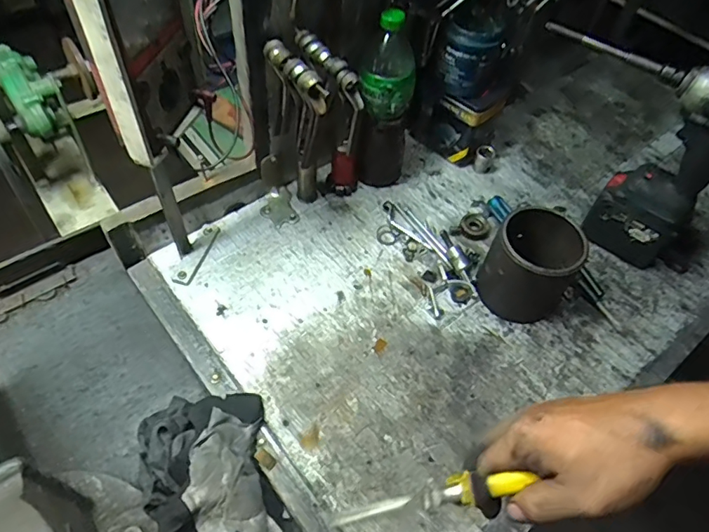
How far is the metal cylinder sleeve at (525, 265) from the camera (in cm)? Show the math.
Edges: (560, 213), (497, 316)
Real size ≈ 16.3 cm
Apparent size = √((560 - 497)² + (316 - 213)²) = 121 px
Focal length ≈ 510 px
Distance = focal length × real size / apparent size = 510 × 16.3 / 121 = 68.7 cm
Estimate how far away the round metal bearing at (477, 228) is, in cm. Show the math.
Edges: (458, 227), (491, 227)
Real size ≈ 5.1 cm
Apparent size = 491 - 458 = 33 px
Distance = focal length × real size / apparent size = 510 × 5.1 / 33 = 78.8 cm
